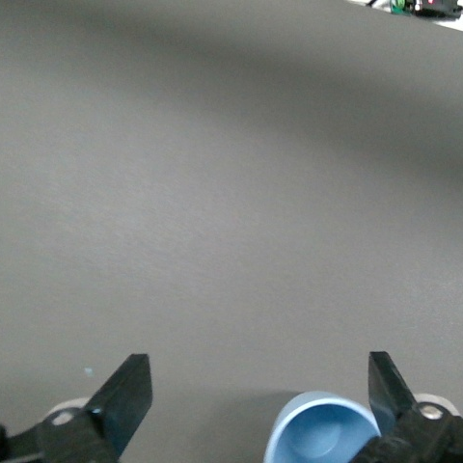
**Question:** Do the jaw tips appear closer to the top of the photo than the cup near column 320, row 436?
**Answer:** Yes.

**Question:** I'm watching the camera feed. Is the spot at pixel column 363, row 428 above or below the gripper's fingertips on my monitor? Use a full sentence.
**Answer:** In the photo, the spot at pixel column 363, row 428 is below the gripper's fingertips.

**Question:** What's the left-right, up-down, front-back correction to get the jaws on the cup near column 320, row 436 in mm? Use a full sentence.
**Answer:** Along the gripper's own axes, the cup near column 320, row 436 is offset from the fingertips by 40 mm to the right, 120 mm down and 139 mm forward.

